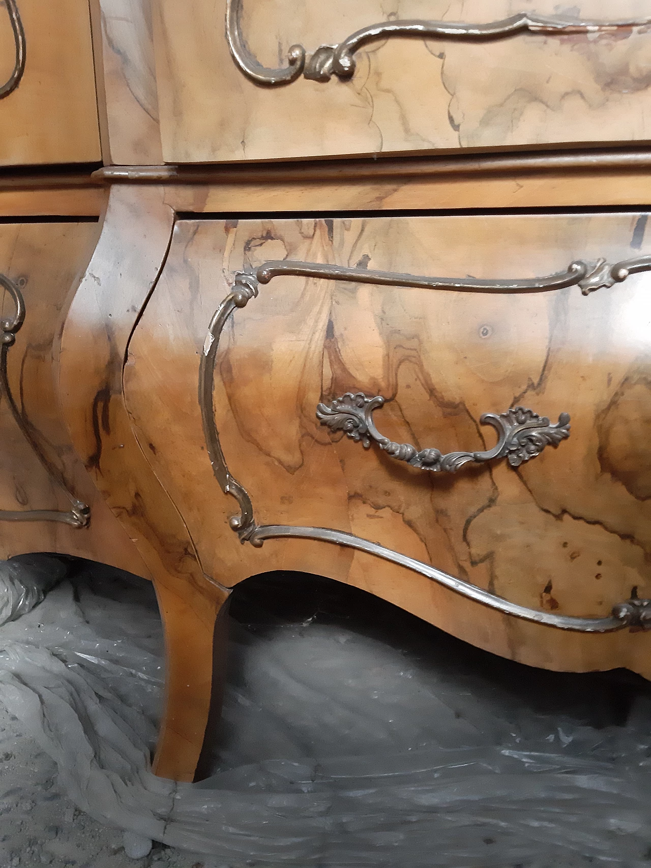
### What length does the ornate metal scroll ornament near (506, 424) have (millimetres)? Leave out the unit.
145

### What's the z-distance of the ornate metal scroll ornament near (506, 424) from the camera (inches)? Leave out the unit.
18.5

